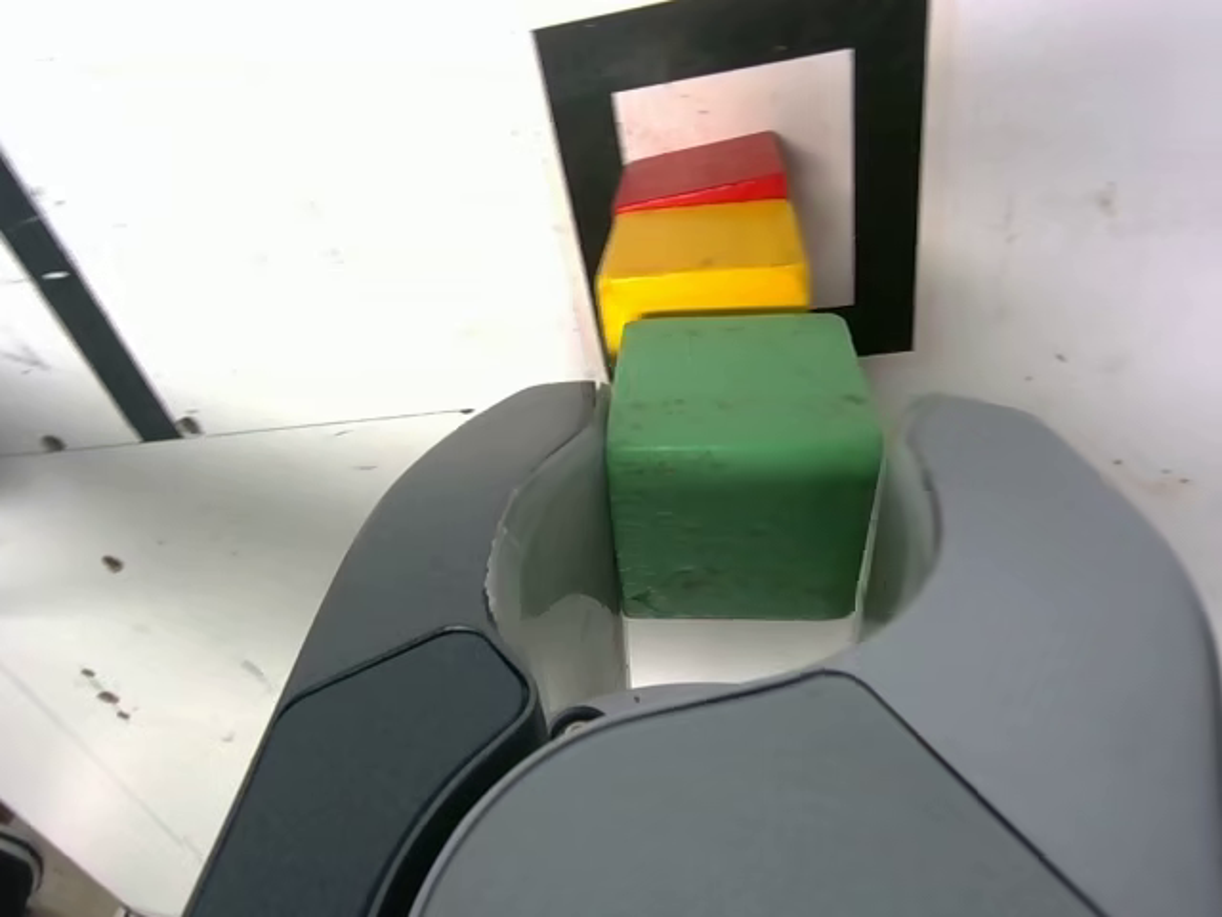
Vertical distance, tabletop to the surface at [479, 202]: 0 mm
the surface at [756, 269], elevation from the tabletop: 80 mm
